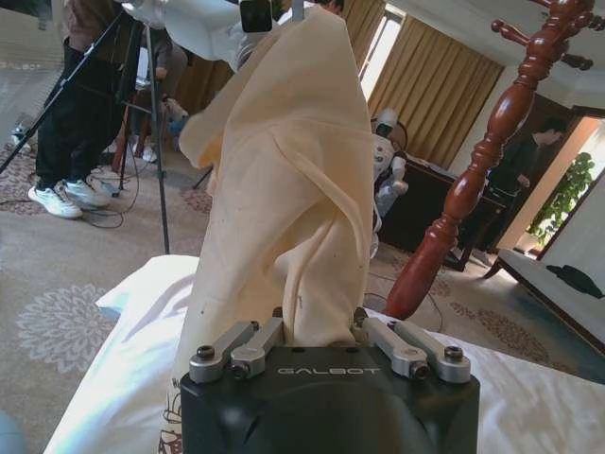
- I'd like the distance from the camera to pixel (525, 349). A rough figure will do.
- 107 in
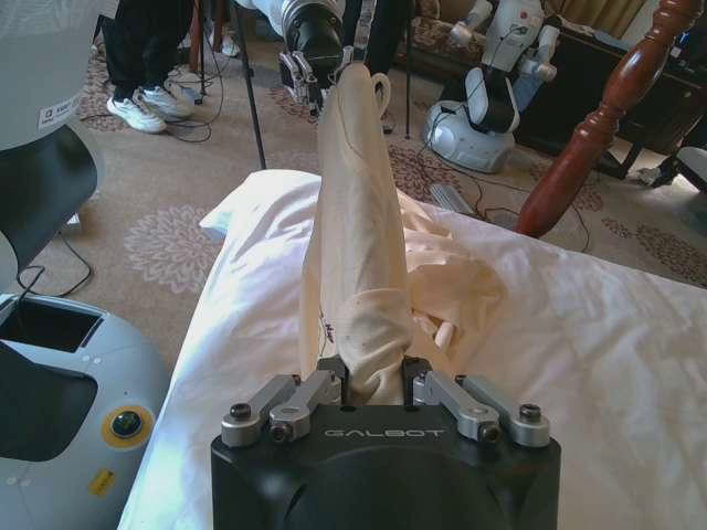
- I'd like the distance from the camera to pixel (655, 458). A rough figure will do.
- 24 in
